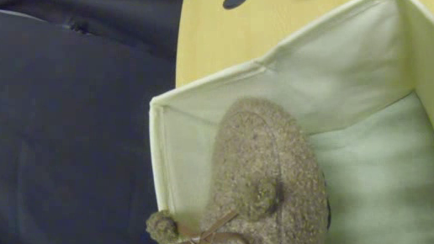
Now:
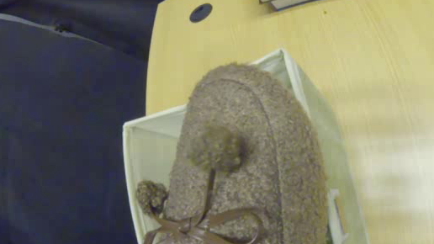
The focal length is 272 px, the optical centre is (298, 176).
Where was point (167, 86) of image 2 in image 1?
[201, 74]
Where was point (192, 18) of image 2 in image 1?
[225, 5]
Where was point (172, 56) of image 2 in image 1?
[205, 45]
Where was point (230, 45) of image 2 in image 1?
[275, 28]
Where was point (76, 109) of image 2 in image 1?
[94, 113]
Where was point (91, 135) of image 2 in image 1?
[110, 143]
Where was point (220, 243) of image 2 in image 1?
moved
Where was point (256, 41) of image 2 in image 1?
[311, 21]
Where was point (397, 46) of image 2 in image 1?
out of view
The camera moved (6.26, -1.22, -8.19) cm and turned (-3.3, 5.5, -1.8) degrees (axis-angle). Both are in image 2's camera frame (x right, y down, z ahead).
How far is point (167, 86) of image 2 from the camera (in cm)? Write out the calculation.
Same point in image 1: (201, 74)
Lens distortion: too large to triangulate
Estimated depth ≈ 42.8 cm
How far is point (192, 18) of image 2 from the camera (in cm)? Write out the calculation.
Same point in image 1: (225, 5)
Lens distortion: too large to triangulate
Estimated depth ≈ 43.0 cm
